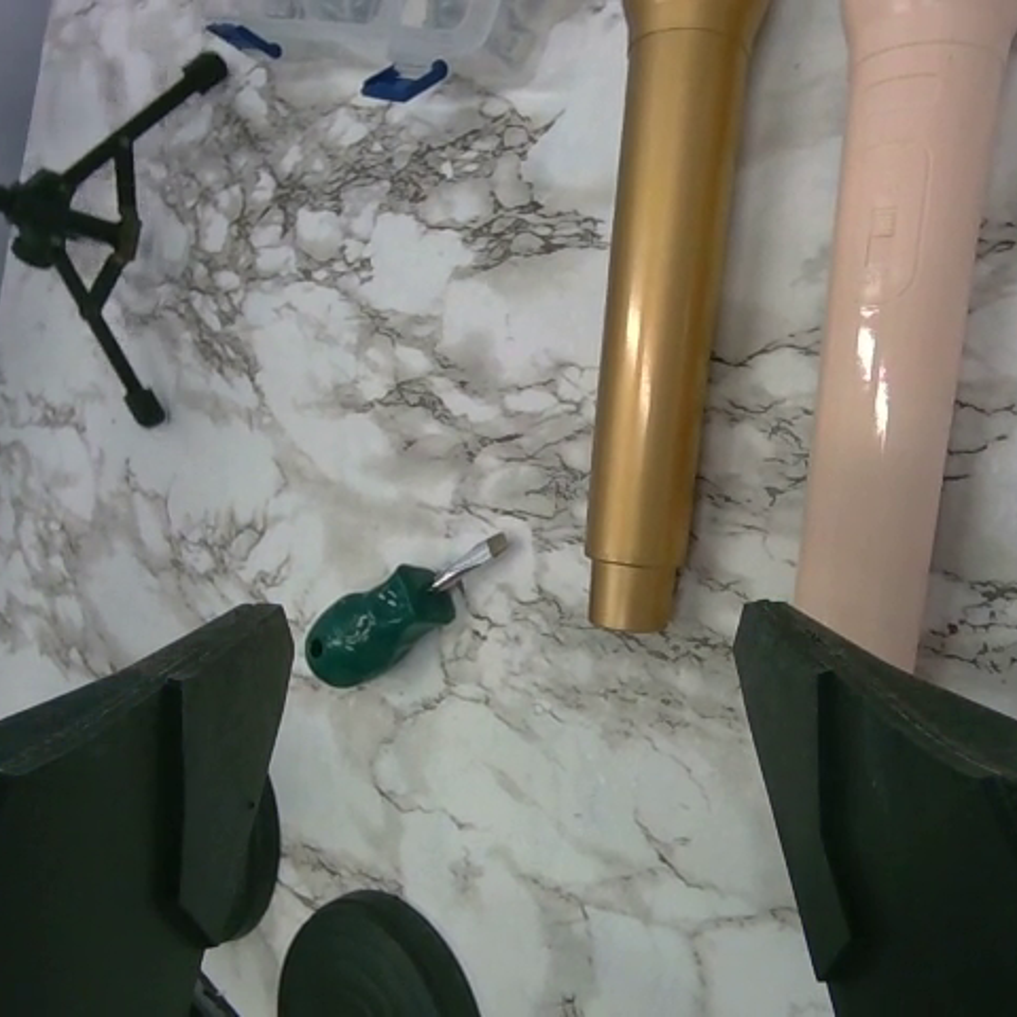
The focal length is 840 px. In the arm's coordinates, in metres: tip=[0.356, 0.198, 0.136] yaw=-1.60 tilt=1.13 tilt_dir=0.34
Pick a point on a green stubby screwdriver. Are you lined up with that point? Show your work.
Green stubby screwdriver: pixel (367, 630)
Where the gripper would land if it went straight down: (775, 621)
Offset right in the picture ≈ -0.147 m
Offset up in the picture ≈ 0.000 m
Picture right, in the arm's axes = (cos(yaw), sin(yaw)) = (cos(-1.60), sin(-1.60)) = (-0.029, -1.000)
Picture up, in the arm's axes = (-sin(yaw), cos(yaw)) = (1.000, -0.029)
Move = offset right × picture right + offset up × picture up = -0.147 × (-0.029, -1.000) + 0.000 × (1.000, -0.029) = (0.004, 0.147) m
Target = tip + move = (0.356, 0.198) + (0.004, 0.147) = (0.360, 0.345) m
Length of the move = √(0.004² + 0.147²) = 0.147 m
Lined up (within 0.02 m)? 0.147 ≥ 0.02, so no
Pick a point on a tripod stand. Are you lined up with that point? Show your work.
Tripod stand: pixel (39, 202)
Where the gripper would land if it went straight down: (775, 621)
Offset right in the picture ≈ -0.357 m
Offset up in the picture ≈ 0.223 m
Picture right, in the arm's axes = (cos(yaw), sin(yaw)) = (cos(-1.60), sin(-1.60)) = (-0.029, -1.000)
Picture up, in the arm's axes = (-sin(yaw), cos(yaw)) = (1.000, -0.029)
Move = offset right × picture right + offset up × picture up = -0.357 × (-0.029, -1.000) + 0.223 × (1.000, -0.029) = (0.233, 0.351) m
Target = tip + move = (0.356, 0.198) + (0.233, 0.351) = (0.589, 0.549) m
Length of the move = √(0.233² + 0.351²) = 0.421 m
Lined up (within 0.02 m)? 0.421 ≥ 0.02, so no
